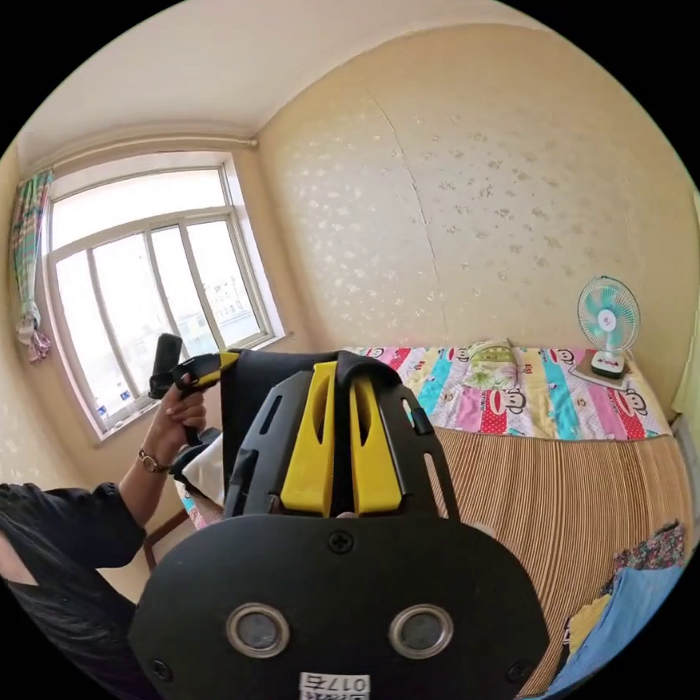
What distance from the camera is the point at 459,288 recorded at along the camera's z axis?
4.148 ft

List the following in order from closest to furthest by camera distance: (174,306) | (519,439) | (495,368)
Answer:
(519,439), (495,368), (174,306)

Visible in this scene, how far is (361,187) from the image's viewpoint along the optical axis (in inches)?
51.88

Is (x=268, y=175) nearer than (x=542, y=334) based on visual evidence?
No

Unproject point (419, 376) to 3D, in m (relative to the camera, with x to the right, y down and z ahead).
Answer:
(0.388, 0.145, 1.219)

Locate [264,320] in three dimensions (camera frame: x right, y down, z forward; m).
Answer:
(-0.794, -0.282, 2.011)

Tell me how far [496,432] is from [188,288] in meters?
2.127

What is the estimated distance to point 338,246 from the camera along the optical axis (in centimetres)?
163.0

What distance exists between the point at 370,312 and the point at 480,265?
0.856 m

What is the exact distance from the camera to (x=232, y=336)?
1.825 m

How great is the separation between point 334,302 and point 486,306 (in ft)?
3.824

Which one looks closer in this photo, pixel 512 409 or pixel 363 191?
pixel 512 409

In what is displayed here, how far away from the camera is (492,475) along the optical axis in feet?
1.770

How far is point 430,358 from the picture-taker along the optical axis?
1.373 metres

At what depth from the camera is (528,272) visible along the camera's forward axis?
98.5cm

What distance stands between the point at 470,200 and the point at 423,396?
110.9 cm

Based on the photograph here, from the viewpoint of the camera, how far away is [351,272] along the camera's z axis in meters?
1.665

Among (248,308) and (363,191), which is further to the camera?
(248,308)

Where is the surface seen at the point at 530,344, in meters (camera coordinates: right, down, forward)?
(1.092, -0.054, 1.109)

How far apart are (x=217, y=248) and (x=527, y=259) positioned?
7.498ft

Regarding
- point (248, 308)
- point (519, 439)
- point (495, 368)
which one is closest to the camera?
point (519, 439)

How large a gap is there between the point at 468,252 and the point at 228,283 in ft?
6.119

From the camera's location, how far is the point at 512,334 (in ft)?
3.824
